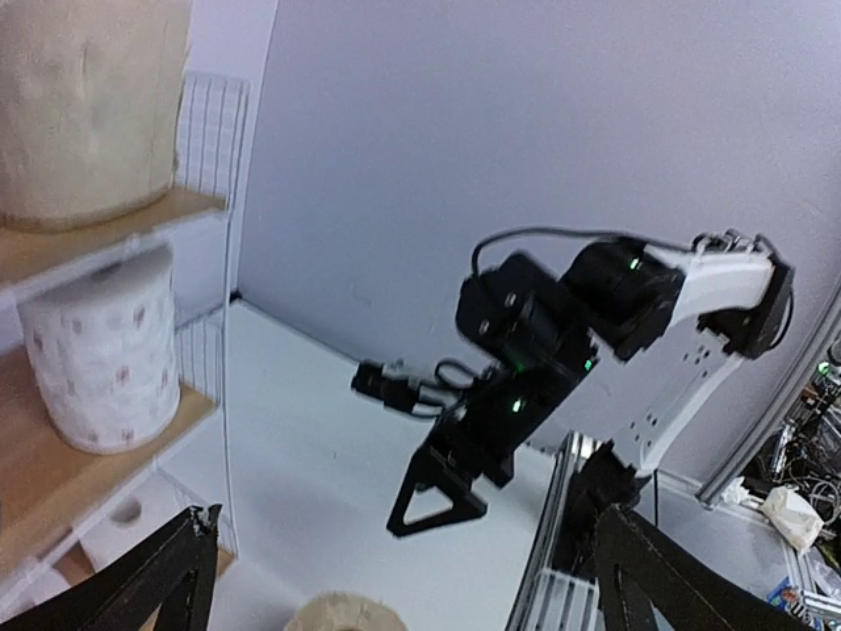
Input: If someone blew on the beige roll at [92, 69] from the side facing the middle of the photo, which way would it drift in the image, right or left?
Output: left
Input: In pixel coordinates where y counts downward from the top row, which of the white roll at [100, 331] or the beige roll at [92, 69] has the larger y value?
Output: the white roll
